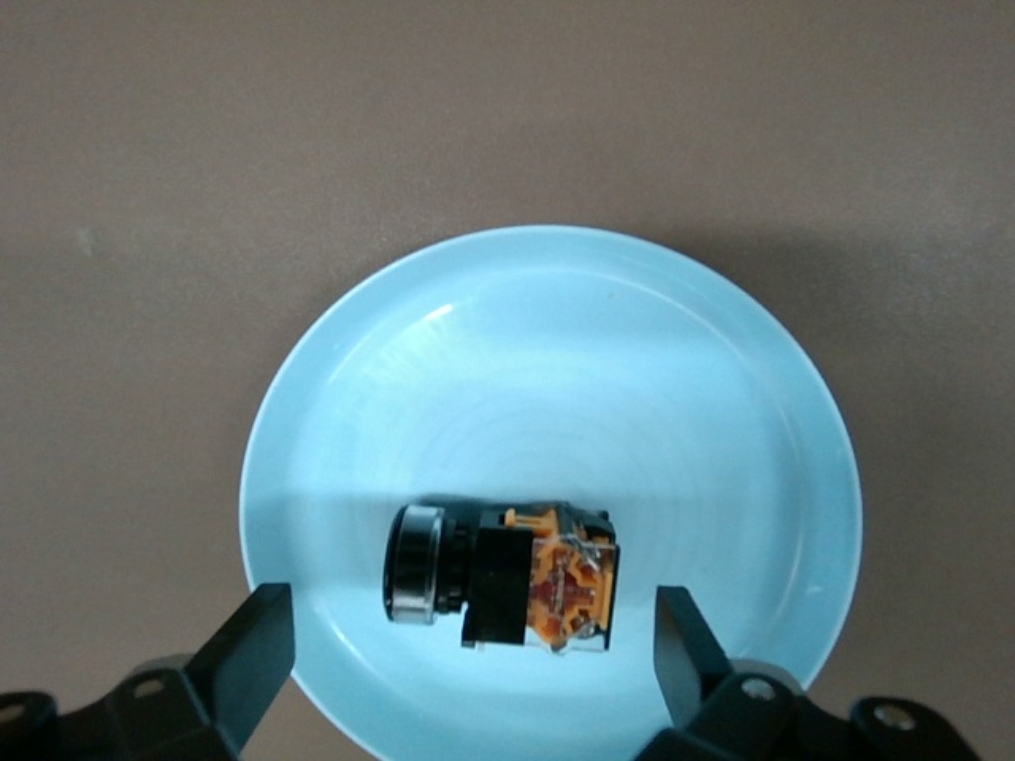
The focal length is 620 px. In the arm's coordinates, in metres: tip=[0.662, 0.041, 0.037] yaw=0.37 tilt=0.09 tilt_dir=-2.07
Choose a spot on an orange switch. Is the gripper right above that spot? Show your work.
Orange switch: at (505, 576)
Where the gripper would land: (479, 598)
Offset right in the image ~ 0.008 m
Offset up in the image ~ 0.007 m
Image right, in the arm's axes = (cos(yaw), sin(yaw)) = (cos(0.37), sin(0.37)) = (0.932, 0.362)
Image up, in the arm's axes = (-sin(yaw), cos(yaw)) = (-0.362, 0.932)
Move = offset right * image right + offset up * image up = 0.008 * (0.932, 0.362) + 0.007 * (-0.362, 0.932) = (0.005, 0.009) m
New position = tip + move = (0.662, 0.041) + (0.005, 0.009) = (0.667, 0.050) m
Distance to move = sqrt(0.005**2 + 0.009**2) = 0.010 m
Lined up (within 0.02 m)? 0.010 < 0.02, so yes
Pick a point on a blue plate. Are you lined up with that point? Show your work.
Blue plate: at (547, 365)
Where the gripper would land: (479, 598)
Offset right in the image ~ 0.020 m
Offset up in the image ~ 0.064 m
Image right, in the arm's axes = (cos(yaw), sin(yaw)) = (cos(0.37), sin(0.37)) = (0.932, 0.362)
Image up, in the arm's axes = (-sin(yaw), cos(yaw)) = (-0.362, 0.932)
Move = offset right * image right + offset up * image up = 0.020 * (0.932, 0.362) + 0.064 * (-0.362, 0.932) = (-0.005, 0.067) m
New position = tip + move = (0.662, 0.041) + (-0.005, 0.067) = (0.657, 0.108) m
Distance to move = sqrt((-0.005)**2 + 0.067**2) = 0.067 m
Lined up (within 0.02 m)? 0.067 >= 0.02, so no
